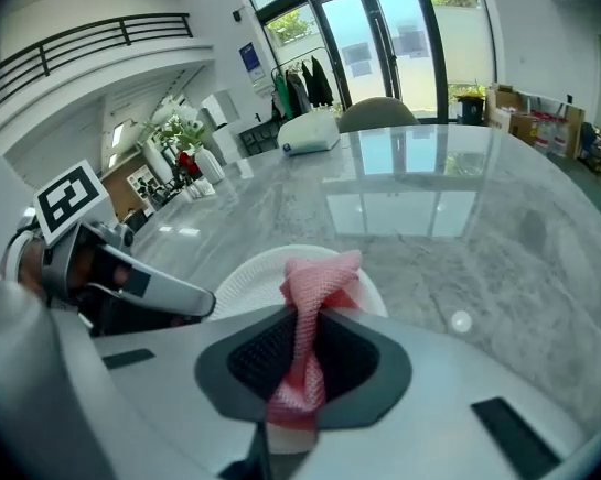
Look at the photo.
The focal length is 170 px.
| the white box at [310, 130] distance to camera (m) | 0.32 |
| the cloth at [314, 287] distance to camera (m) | 0.10 |
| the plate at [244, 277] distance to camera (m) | 0.16 |
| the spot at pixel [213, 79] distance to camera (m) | 2.14 |
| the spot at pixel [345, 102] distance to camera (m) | 2.15 |
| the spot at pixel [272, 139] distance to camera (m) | 2.75 |
